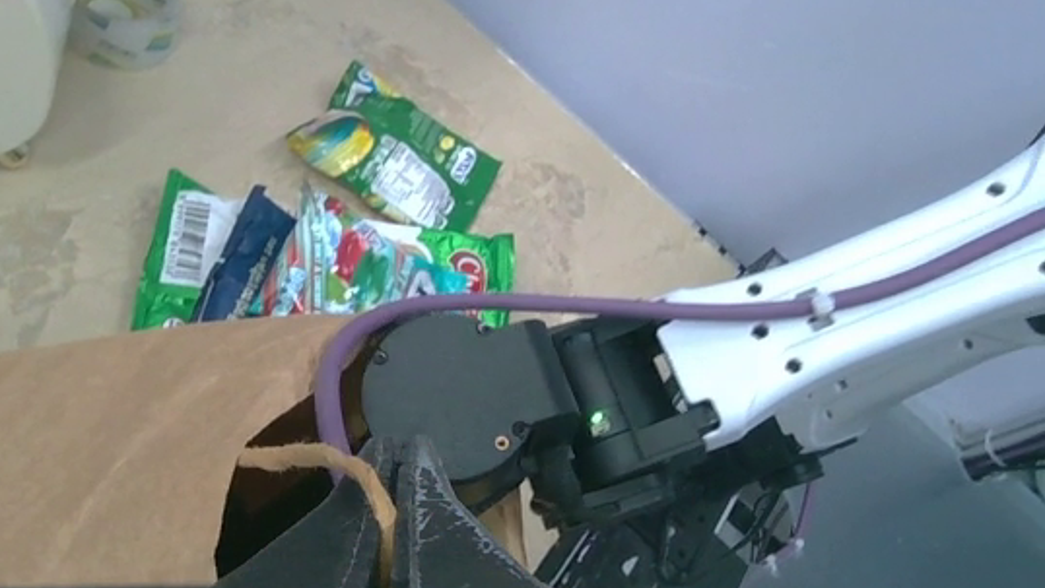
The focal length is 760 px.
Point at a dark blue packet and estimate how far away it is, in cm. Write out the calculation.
Pixel: (251, 249)
Edges: (222, 251), (267, 274)
Size in the image = √((267 − 222)² + (274 − 251)²) = 51 px
Real size ≈ 3.6 cm
Distance from the camera = focal length × real size / size in the image = 760 × 3.6 / 51 = 53.6 cm
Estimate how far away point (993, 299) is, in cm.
26.9
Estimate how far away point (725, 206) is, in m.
0.827
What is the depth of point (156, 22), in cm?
62.5
